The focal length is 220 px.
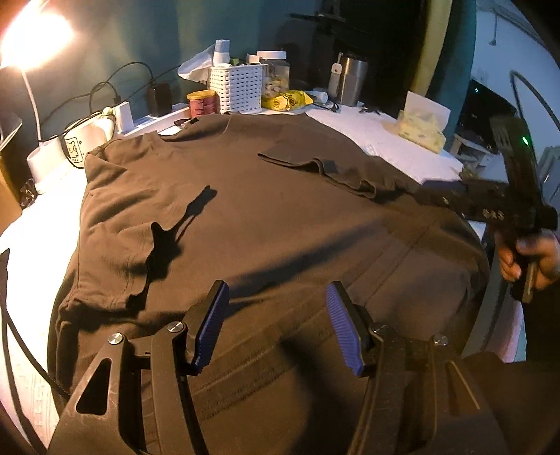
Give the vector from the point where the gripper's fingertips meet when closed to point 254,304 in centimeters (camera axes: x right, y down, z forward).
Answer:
(-1.7, 1.9, 2.4)

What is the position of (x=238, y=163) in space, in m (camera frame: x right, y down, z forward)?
(-0.053, -0.091, 0.274)

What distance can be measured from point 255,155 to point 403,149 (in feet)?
1.007

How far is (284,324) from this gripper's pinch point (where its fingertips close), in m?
0.034

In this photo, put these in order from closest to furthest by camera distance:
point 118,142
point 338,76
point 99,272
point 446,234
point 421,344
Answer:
point 421,344 < point 99,272 < point 446,234 < point 118,142 < point 338,76

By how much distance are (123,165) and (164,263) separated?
21.3 centimetres

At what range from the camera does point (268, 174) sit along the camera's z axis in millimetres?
262

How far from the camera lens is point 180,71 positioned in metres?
0.306

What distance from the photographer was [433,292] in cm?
16.3

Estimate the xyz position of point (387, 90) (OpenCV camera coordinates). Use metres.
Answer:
(0.433, -0.561, 0.639)

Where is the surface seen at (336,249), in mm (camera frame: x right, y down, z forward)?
(53, 16, 191)

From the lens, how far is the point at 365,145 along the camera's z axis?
35.5cm

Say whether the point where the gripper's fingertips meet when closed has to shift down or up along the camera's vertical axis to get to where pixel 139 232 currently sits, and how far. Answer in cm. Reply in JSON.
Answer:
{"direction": "up", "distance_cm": 3.4}

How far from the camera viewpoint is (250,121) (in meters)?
0.320

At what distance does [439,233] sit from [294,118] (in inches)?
12.65

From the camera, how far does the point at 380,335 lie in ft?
0.223

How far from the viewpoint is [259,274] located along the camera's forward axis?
0.536ft

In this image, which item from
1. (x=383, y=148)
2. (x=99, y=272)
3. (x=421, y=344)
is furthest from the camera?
(x=383, y=148)

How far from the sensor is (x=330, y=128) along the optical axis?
342 mm

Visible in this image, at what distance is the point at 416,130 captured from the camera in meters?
0.381

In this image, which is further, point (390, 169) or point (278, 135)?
point (278, 135)

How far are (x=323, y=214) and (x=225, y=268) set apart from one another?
115mm

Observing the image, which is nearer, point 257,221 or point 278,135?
point 257,221

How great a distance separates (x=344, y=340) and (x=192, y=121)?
0.370 m

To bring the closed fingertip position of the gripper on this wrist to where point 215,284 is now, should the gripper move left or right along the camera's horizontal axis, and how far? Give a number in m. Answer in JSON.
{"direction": "left", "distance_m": 0.032}

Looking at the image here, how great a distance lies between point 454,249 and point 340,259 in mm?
163
